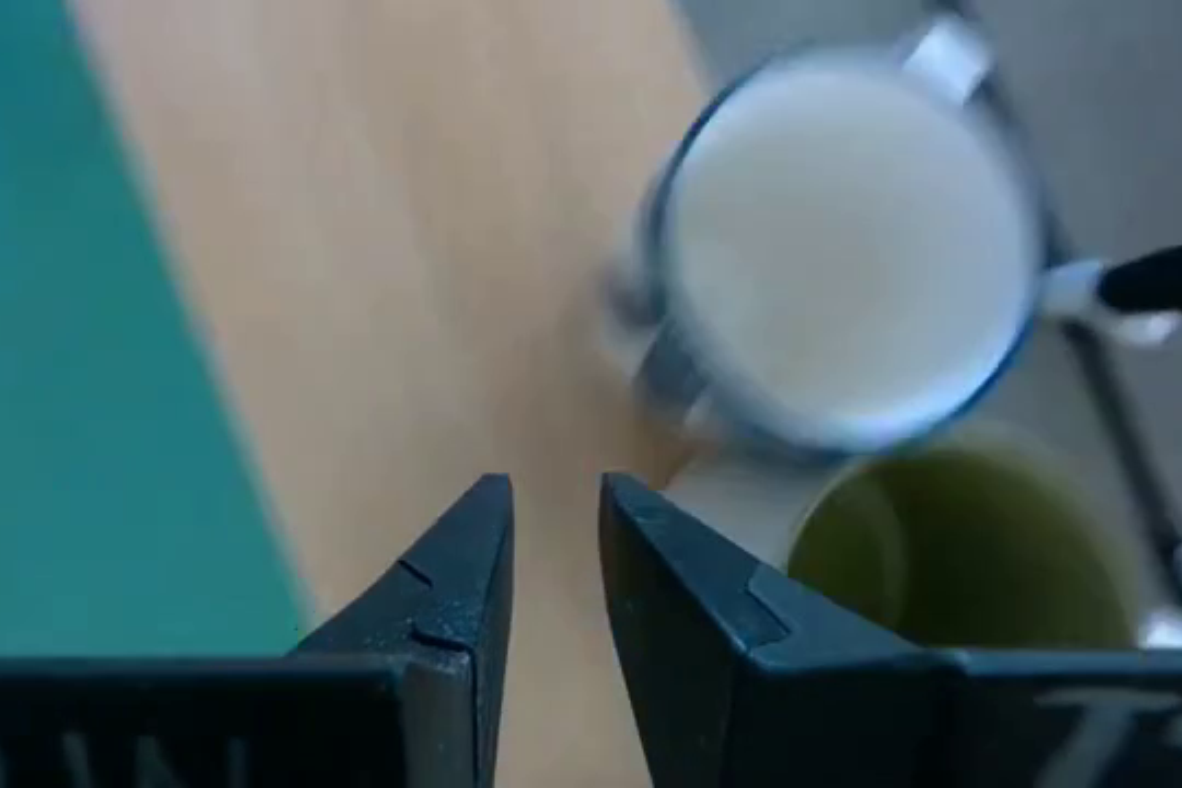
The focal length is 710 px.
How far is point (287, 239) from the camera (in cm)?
24.9
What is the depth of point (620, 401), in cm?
25.7
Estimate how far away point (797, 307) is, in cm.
15.9
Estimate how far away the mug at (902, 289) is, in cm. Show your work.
True size ≈ 9.0 cm
Opposite edges: (808, 53), (953, 417)
Apparent size = √((953 − 808)² + (417 − 53)²) = 392 px
Distance from the camera = focal length × true size / apparent size = 710 × 9.0 / 392 = 16.3 cm
